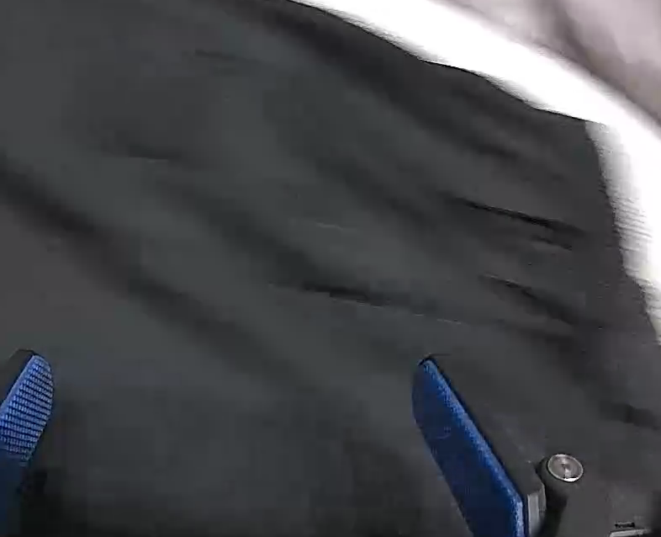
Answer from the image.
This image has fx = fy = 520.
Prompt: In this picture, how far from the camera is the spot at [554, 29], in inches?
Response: 20.3

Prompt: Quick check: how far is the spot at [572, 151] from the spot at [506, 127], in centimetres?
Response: 5.4

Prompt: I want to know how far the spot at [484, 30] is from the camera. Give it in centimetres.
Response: 49.6

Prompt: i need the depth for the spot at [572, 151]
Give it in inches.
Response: 12.2

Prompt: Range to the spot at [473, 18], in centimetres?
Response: 51.0

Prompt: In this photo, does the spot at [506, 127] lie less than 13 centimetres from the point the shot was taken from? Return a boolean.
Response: false

